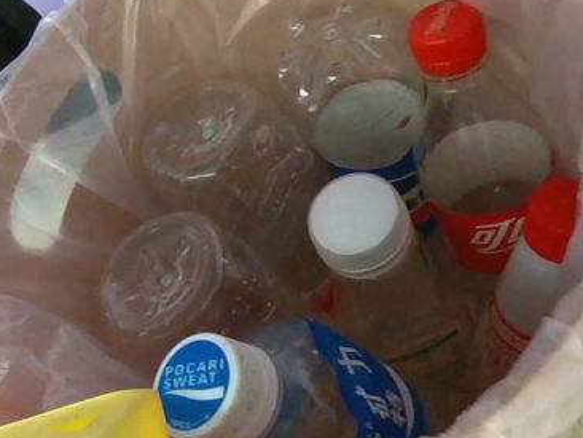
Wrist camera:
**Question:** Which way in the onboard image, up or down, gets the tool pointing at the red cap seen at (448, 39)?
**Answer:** Up.

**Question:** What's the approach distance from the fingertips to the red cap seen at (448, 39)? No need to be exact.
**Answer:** About 165 millimeters.

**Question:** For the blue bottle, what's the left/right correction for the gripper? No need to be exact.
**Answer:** 30 millimeters to the left.

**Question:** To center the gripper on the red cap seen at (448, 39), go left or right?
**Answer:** Right.

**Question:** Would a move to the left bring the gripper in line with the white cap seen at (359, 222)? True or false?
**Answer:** True.

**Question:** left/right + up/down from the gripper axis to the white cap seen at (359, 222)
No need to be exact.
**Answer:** 12 millimeters to the left and 49 millimeters down.

